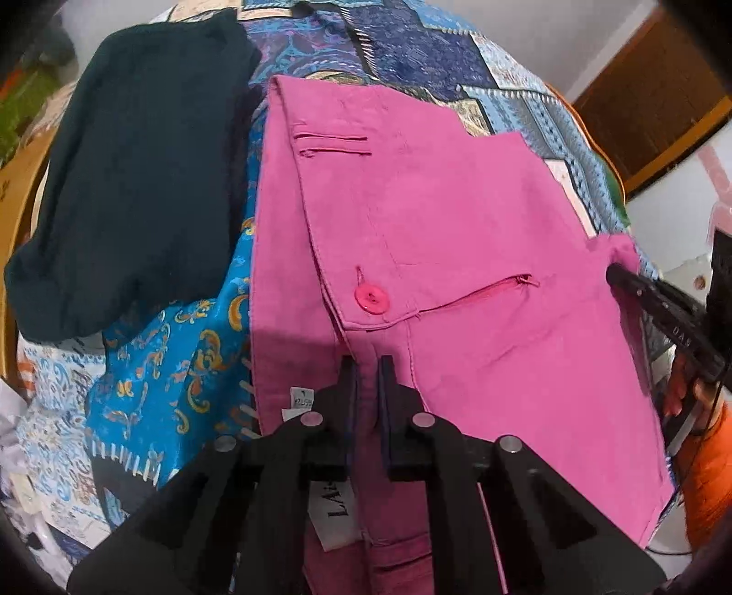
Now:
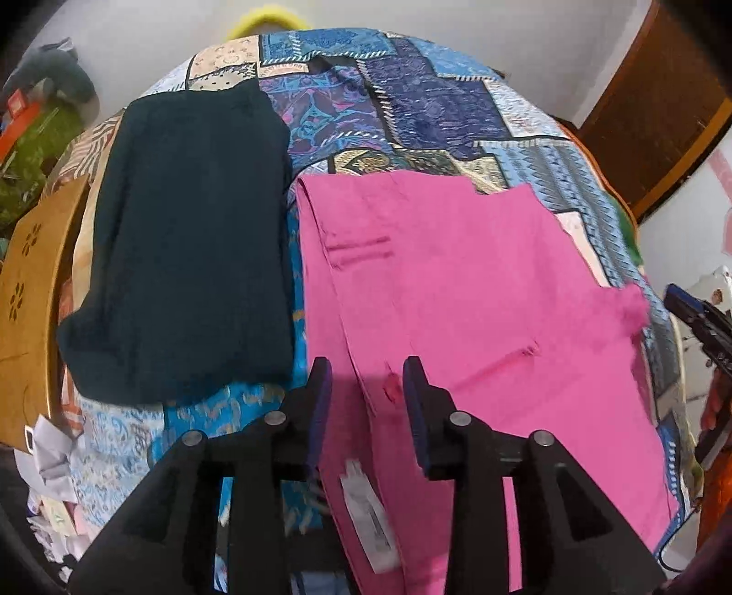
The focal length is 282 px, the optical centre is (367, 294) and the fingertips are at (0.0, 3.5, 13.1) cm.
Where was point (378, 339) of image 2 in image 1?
[349, 239]
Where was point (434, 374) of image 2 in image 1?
[416, 290]
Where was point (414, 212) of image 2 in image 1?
[395, 123]
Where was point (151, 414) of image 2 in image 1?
[93, 358]
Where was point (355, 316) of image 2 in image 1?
[322, 209]
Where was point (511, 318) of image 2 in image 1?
[500, 247]
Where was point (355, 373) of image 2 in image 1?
[318, 272]
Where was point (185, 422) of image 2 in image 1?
[123, 361]
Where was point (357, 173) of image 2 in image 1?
[333, 83]
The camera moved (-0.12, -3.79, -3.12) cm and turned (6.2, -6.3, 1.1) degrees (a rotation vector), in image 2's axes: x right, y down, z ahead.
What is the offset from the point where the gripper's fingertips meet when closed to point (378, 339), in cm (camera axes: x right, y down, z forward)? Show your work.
Match in image 1: (349, 239)
Lens distortion: small
Corrected for the turn = (349, 239) rotated by (-6.2, 6.3, -1.1) degrees = (379, 270)
Parallax in y = 270 - 339 = -69 px
Pixels from centre = 270 - 294 = -24 px
Depth = (focal length · move down - pixels from centre · move ahead) / parallax = (282 · (-3.79) - (-24) · (-3.12)) / (-69) = (-1068.78 - 74.88) / (-69) = -1143.66 / (-69) = 16.6 cm
Right of the camera = (x - centre x) · depth / focal length = (378 - 367) · 16.6 / 282 = 0.6 cm
Down from the camera = (y - centre y) · depth / focal length = (339 - 294) · 16.6 / 282 = 2.6 cm
Offset = (right, down, depth) - fingertips = (0.6, 2.6, 16.6) - (0.0, 3.5, 13.1) = (0.6, -0.9, 3.5) cm
Between the fingers? no
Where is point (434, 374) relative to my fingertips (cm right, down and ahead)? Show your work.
Match in image 1: (416, 290)
Lens distortion: too large to triangulate
Estimated depth ≈ 16.6 cm
Right of the camera ≈ 4.1 cm
Down from the camera ≈ 4.9 cm
Offset = (right, down, depth) - fingertips = (4.1, 4.9, 16.6) - (0.0, 3.5, 13.1) = (4.1, 1.4, 3.5) cm
Between the fingers? no
